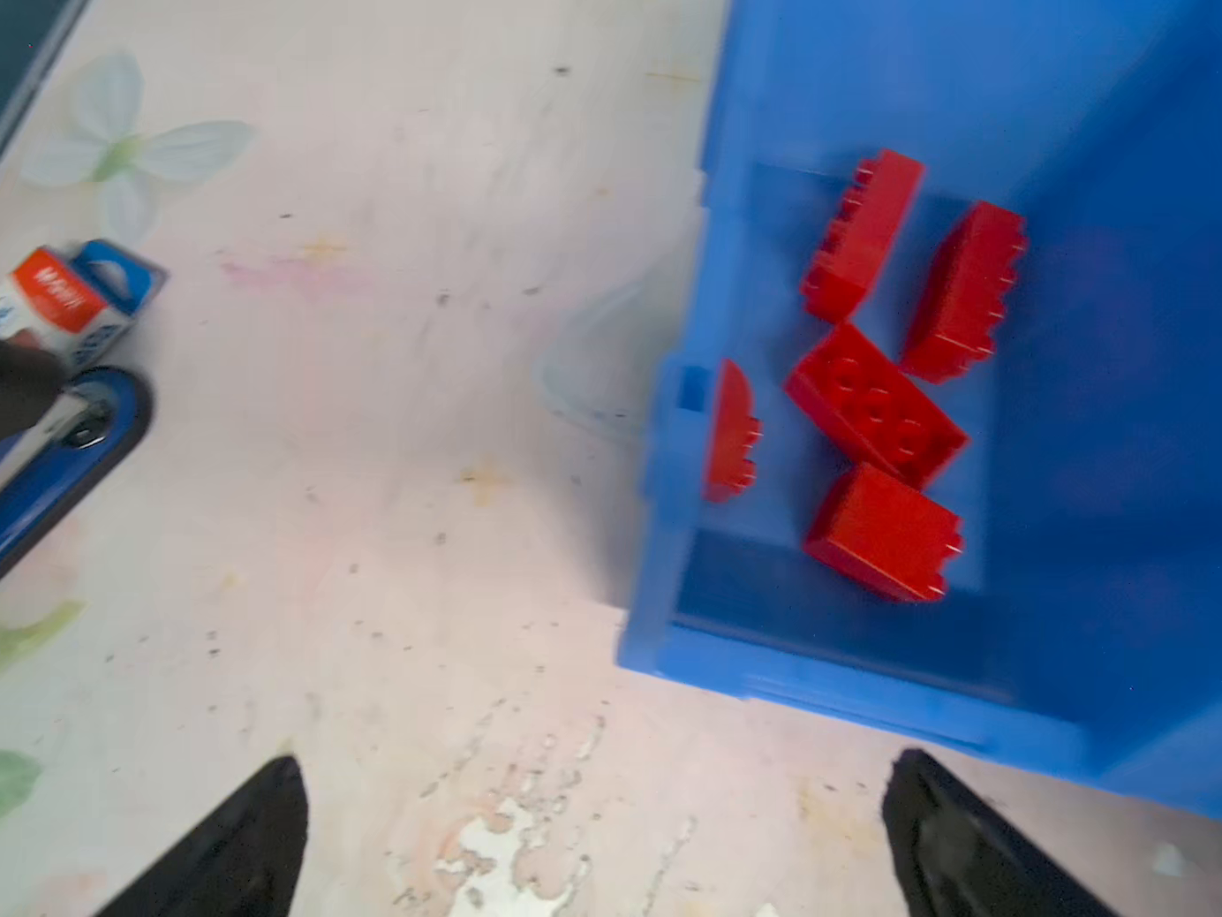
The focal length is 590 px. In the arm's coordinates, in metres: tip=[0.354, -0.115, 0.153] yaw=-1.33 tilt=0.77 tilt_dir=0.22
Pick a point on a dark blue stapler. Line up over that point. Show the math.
Dark blue stapler: pixel (0, 436)
Going straight down, the gripper lands at: (591, 677)
Gap right in the picture ≈ -0.222 m
Gap up in the picture ≈ 0.083 m
Picture right, in the arm's axes = (cos(yaw), sin(yaw)) = (cos(-1.33), sin(-1.33)) = (0.238, -0.971)
Picture up, in the arm's axes = (-sin(yaw), cos(yaw)) = (0.971, 0.238)
Move = gap right × picture right + gap up × picture up = -0.222 × (0.238, -0.971) + 0.083 × (0.971, 0.238) = (0.028, 0.235) m
New position = tip + move = (0.354, -0.115) + (0.028, 0.235) = (0.382, 0.120) m
Length of the move = √(0.028² + 0.235²) = 0.237 m
Lined up before the move (within 0.02 m)? 0.237 ≥ 0.02, so no
